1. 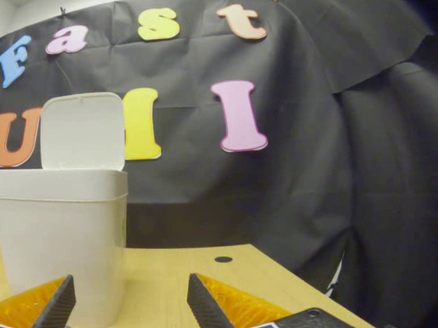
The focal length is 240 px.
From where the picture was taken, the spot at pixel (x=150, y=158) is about 0.760 m away.
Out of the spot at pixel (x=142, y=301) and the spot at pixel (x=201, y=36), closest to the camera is the spot at pixel (x=142, y=301).
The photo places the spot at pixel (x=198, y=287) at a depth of 0.122 m.
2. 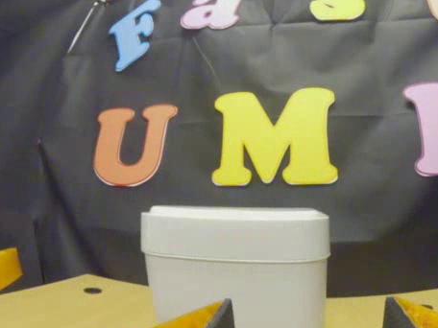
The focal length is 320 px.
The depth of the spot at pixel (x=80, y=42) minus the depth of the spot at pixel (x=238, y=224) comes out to 0.962 m.
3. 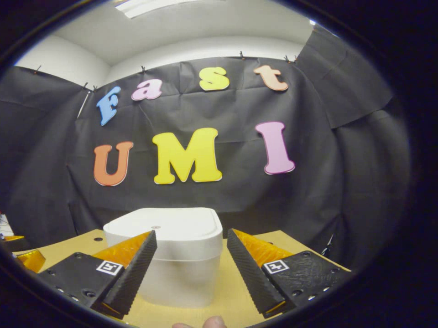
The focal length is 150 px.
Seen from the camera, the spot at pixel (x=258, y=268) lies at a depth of 0.068 m.
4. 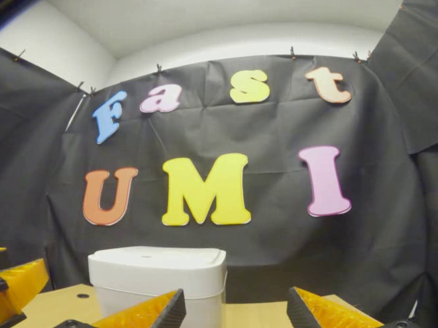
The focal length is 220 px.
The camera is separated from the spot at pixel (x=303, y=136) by 0.793 m.
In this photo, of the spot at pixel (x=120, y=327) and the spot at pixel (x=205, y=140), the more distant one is the spot at pixel (x=205, y=140).
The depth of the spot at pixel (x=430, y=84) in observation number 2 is 0.666 m.
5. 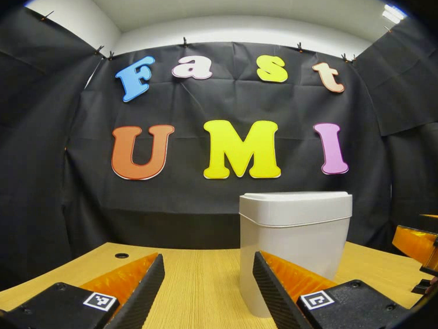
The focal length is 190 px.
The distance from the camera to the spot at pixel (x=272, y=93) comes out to 0.861 m.
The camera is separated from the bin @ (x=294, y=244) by 0.224 m.
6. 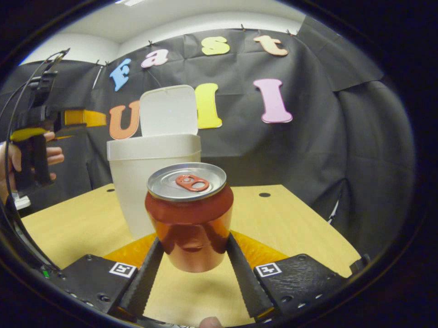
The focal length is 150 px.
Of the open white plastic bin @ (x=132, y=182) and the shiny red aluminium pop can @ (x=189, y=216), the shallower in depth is the shiny red aluminium pop can.
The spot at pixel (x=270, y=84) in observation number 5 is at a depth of 0.872 m.
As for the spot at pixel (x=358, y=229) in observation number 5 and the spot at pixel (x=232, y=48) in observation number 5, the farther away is the spot at pixel (x=232, y=48) in observation number 5.
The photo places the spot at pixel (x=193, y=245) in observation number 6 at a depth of 0.085 m.
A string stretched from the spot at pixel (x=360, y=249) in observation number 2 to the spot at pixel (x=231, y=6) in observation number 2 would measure 1.014 m.
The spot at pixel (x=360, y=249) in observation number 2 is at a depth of 0.686 m.
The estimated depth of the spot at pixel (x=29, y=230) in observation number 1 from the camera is 0.211 m.
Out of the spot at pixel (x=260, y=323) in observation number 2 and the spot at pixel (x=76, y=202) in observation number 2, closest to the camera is the spot at pixel (x=260, y=323) in observation number 2.
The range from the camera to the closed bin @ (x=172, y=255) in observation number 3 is 0.155 m.
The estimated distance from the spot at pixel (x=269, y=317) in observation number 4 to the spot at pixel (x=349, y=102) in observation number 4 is 1.009 m.
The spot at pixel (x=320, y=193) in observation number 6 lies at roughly 0.683 m from the camera.
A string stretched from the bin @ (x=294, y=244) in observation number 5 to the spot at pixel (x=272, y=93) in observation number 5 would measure 0.846 m.
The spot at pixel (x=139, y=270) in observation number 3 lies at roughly 0.068 m from the camera.
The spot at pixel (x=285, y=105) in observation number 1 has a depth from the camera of 0.826 m.
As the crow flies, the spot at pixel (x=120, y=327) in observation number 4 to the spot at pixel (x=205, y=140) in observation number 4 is 0.831 m.
